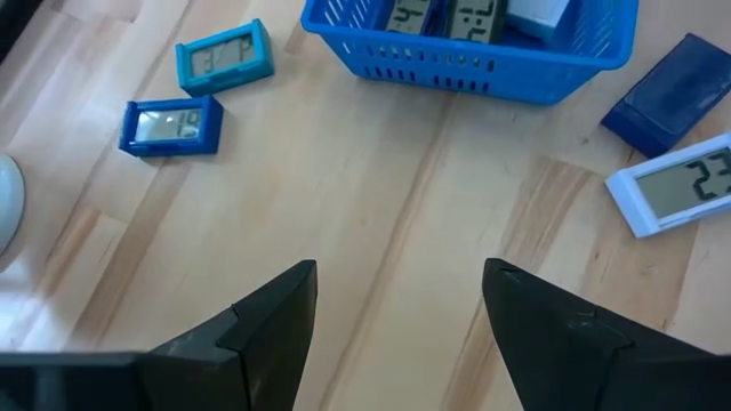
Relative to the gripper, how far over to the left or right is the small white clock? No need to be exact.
The left/right gap between the gripper fingers and the small white clock measures 14 centimetres right.
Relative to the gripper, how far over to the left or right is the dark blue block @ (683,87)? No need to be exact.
The left/right gap between the gripper fingers and the dark blue block @ (683,87) measures 15 centimetres right.
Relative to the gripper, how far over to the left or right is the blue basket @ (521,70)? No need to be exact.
The left/right gap between the gripper fingers and the blue basket measures 6 centimetres right.
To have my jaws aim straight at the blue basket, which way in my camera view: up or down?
For the fingers to point right at the blue basket, the wrist-cam view says move up.
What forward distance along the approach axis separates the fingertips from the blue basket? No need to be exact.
Ignoring sideways offset, the blue basket is ahead of the fingertips along the approach axis by 9 centimetres.
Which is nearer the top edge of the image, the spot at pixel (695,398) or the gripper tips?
The gripper tips are closer to the top edge than the spot at pixel (695,398).
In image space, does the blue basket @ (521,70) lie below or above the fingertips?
The blue basket @ (521,70) appears above the fingertips in the picture.
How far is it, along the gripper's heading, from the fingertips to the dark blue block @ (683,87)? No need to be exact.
To be level with the dark blue block @ (683,87), the gripper must still advance 10 centimetres.
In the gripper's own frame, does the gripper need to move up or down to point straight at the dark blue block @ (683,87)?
For pointing at the dark blue block @ (683,87), the required vertical shift in gripper coordinates is up.
